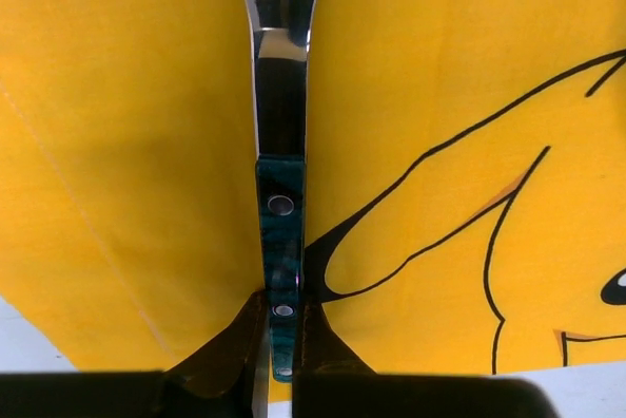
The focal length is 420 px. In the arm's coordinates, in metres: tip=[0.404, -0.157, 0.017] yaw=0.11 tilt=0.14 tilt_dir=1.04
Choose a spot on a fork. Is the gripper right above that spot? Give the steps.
Fork: pixel (281, 201)
Where the gripper would land: (287, 303)
Offset right in the image ~ -0.001 m
Offset up in the image ~ 0.055 m
Image right, in the arm's axes = (cos(yaw), sin(yaw)) = (cos(0.11), sin(0.11)) = (0.994, 0.110)
Image up, in the arm's axes = (-sin(yaw), cos(yaw)) = (-0.110, 0.994)
Move = offset right * image right + offset up * image up = -0.001 * (0.994, 0.110) + 0.055 * (-0.110, 0.994) = (-0.007, 0.055) m
Target = tip + move = (0.404, -0.157) + (-0.007, 0.055) = (0.397, -0.102) m
Distance to move = sqrt((-0.007)**2 + 0.055**2) = 0.055 m
Lined up (within 0.02 m)? 0.055 >= 0.02, so no
